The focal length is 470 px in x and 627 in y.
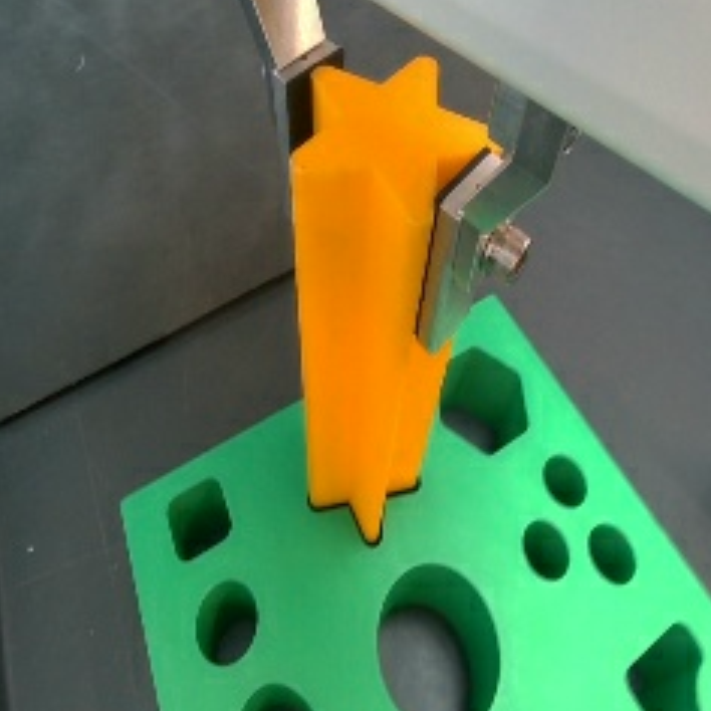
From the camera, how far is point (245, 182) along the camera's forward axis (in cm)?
33.6

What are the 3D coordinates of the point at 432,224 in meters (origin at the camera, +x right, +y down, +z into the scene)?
(0.018, -0.023, 0.112)

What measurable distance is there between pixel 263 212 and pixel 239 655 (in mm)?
222

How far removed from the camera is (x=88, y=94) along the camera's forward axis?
285 millimetres

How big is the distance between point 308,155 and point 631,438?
286 millimetres

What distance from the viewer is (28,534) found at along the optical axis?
0.262 m

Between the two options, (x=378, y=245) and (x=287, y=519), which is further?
(x=287, y=519)

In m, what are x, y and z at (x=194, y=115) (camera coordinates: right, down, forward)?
(-0.109, -0.122, 0.314)

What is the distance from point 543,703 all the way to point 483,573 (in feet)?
0.142

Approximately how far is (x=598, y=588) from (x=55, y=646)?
26.7 cm

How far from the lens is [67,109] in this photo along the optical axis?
0.282 meters

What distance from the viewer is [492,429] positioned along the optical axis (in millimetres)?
305

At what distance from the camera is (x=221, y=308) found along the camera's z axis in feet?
1.138

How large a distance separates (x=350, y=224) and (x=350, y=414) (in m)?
0.067

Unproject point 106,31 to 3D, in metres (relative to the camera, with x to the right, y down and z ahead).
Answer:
(-0.155, -0.152, 0.286)

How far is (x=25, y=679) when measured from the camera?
22.9cm

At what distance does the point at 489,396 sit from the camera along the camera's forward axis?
0.293 m

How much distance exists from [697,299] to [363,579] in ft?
1.085

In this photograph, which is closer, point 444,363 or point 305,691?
point 444,363

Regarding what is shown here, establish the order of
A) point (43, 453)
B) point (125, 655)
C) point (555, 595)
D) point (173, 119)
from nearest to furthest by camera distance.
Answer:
point (555, 595) < point (125, 655) < point (43, 453) < point (173, 119)

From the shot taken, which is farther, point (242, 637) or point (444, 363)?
point (242, 637)

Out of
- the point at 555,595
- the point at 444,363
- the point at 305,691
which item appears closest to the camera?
the point at 444,363

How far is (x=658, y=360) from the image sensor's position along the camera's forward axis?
0.346 meters
